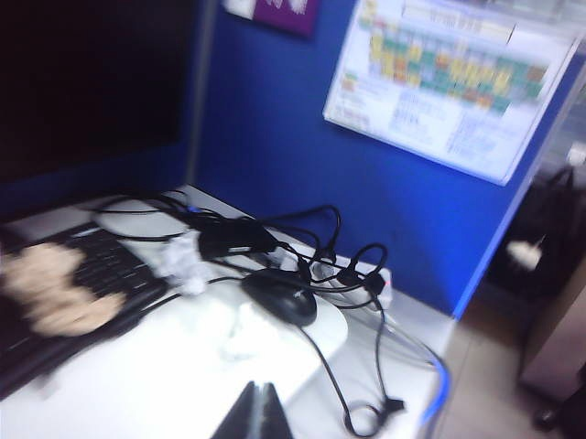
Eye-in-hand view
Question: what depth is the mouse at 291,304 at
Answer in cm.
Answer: 51.1 cm

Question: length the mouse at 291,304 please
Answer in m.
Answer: 0.100 m

